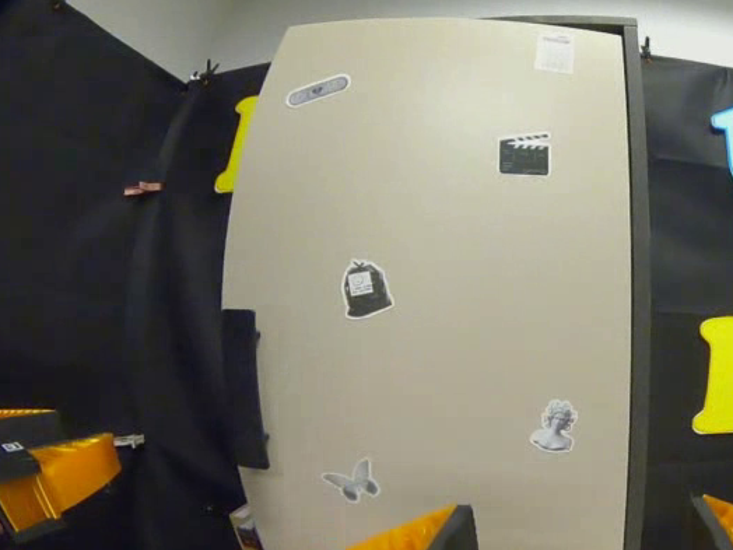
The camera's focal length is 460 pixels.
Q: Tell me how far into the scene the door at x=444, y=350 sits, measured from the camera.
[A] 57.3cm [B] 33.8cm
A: B
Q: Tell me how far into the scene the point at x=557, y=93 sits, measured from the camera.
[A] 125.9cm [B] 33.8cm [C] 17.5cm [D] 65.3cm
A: B
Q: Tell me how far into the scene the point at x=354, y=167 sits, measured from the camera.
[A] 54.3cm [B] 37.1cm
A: B
